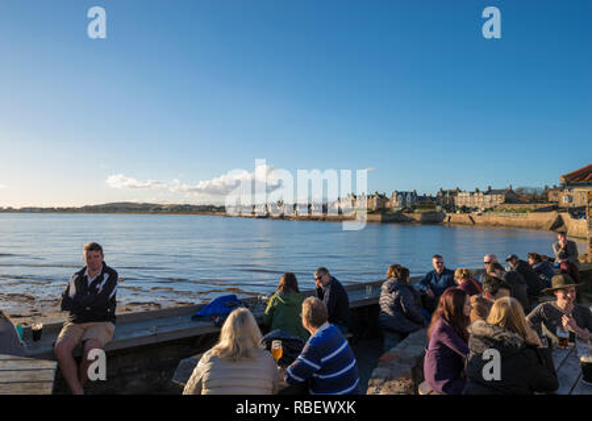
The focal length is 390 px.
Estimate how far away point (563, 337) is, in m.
4.574
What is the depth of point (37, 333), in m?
5.277
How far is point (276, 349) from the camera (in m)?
3.855
